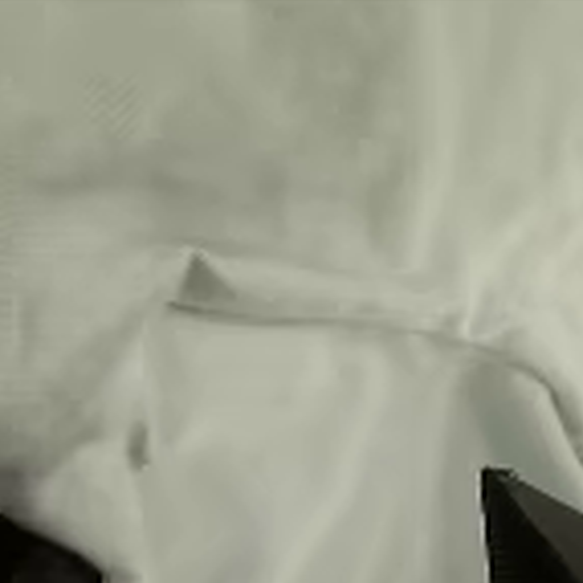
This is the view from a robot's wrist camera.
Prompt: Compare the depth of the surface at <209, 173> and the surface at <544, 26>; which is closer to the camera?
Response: The surface at <209, 173>

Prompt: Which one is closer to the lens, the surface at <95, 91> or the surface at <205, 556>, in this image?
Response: The surface at <95, 91>

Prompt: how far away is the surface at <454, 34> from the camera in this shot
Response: About 17.6 centimetres

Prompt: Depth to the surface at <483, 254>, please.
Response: About 21.1 centimetres

